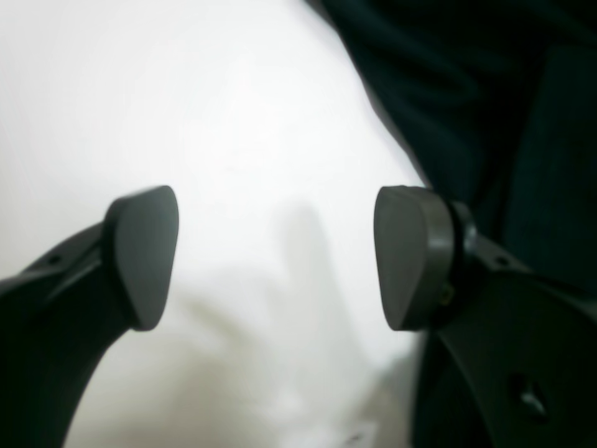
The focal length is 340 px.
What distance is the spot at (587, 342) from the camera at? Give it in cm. 5.3 cm
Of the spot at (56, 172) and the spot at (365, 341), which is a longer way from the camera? the spot at (56, 172)
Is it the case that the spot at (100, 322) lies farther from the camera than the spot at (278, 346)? no
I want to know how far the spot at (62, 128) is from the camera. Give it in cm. 21.6 cm
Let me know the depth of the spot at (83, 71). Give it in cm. 22.9 cm
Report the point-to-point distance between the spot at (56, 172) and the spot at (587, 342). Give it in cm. 25.4 cm
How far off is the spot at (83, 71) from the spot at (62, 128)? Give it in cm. 4.6 cm
